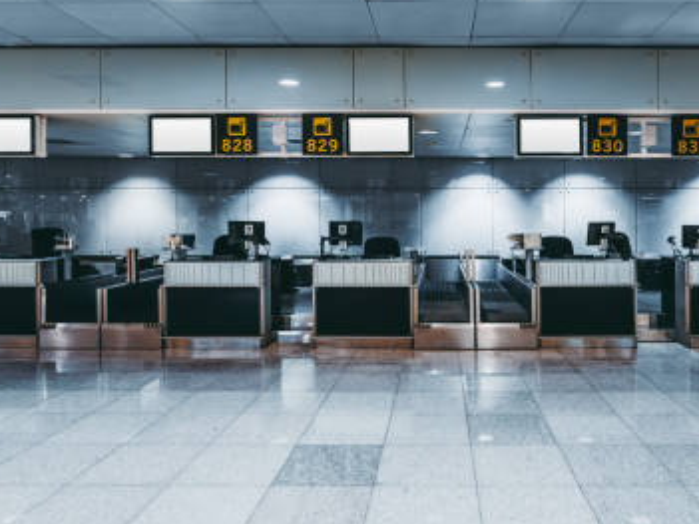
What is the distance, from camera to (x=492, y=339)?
7.39 m

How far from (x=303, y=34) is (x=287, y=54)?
0.53 meters

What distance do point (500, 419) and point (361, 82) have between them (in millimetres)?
4419

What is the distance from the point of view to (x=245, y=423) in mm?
4641

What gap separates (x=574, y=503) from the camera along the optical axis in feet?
9.90

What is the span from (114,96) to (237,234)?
2.59 m

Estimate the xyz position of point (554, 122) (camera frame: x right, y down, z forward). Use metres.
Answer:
(2.45, -1.67, 7.08)

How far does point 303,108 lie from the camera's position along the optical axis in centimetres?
733

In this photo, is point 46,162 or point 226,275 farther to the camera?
point 46,162

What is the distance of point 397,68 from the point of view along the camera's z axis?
7.23 metres

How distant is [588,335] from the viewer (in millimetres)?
7322

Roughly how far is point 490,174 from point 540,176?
3.38 feet

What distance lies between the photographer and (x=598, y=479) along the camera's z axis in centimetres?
330

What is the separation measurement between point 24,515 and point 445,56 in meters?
6.03

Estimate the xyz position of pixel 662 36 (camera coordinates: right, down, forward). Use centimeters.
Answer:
(351, -253, 650)

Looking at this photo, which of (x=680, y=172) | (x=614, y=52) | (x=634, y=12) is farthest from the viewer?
(x=680, y=172)

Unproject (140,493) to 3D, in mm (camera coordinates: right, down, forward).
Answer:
(-1087, 1217, 3419)

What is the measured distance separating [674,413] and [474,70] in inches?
175

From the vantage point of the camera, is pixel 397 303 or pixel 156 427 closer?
pixel 156 427

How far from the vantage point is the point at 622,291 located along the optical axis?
23.9 feet

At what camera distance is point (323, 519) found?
3011mm

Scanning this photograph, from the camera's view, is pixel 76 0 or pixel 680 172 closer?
pixel 76 0

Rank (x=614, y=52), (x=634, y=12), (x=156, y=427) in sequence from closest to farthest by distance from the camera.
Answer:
1. (x=156, y=427)
2. (x=634, y=12)
3. (x=614, y=52)
